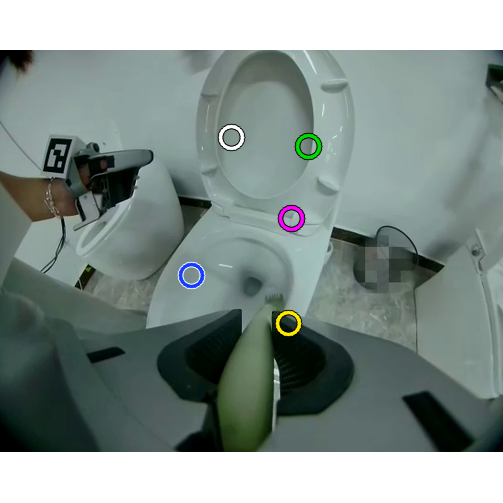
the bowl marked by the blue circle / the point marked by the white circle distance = 37 centimetres
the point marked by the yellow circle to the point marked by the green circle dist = 30 centimetres
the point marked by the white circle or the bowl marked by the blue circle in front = the point marked by the white circle
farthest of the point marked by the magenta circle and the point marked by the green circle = the point marked by the magenta circle
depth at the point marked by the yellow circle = 9 centimetres
